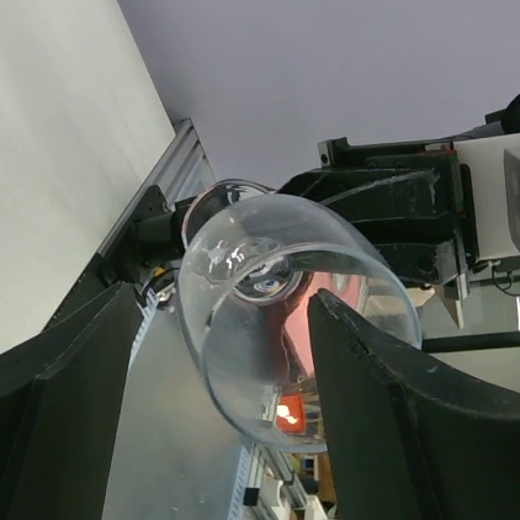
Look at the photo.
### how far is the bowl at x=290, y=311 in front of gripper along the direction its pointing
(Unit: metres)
0.011 metres

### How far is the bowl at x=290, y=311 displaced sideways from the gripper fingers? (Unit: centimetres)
2.6 centimetres to the right

